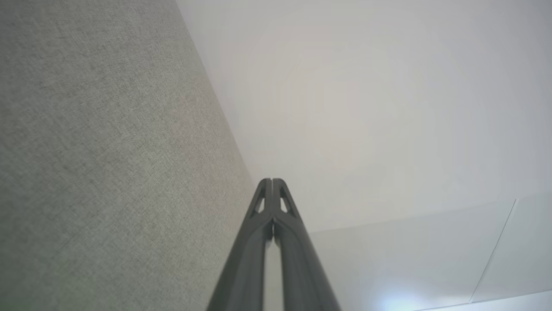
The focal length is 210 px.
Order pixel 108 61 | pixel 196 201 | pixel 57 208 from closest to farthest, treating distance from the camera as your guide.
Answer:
pixel 57 208 → pixel 108 61 → pixel 196 201

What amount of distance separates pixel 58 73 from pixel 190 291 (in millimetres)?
211

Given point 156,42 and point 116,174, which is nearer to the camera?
point 116,174

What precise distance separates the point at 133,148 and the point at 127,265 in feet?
0.297

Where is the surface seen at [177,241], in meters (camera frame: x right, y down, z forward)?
(-0.093, 0.089, 0.196)

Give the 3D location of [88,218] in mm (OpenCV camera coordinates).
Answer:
(-122, 46, 131)

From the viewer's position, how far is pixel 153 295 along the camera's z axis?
0.162 meters

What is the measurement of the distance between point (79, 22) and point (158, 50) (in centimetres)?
9.3

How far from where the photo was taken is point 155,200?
0.182 meters

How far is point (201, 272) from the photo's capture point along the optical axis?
21.8 cm

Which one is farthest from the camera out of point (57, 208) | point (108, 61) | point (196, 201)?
point (196, 201)

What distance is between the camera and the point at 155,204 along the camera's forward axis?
0.595 feet

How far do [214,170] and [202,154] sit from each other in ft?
0.099

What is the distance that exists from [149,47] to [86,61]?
88 mm

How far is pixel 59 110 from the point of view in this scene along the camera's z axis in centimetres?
12.8

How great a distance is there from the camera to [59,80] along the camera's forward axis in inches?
5.19

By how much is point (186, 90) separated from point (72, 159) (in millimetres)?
172

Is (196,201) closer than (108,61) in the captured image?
No

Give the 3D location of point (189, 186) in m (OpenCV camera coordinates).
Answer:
(-0.095, 0.043, 0.231)

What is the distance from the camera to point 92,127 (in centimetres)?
14.6

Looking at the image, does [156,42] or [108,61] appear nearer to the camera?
[108,61]

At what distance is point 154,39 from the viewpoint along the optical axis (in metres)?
0.241

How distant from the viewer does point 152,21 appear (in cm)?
24.5
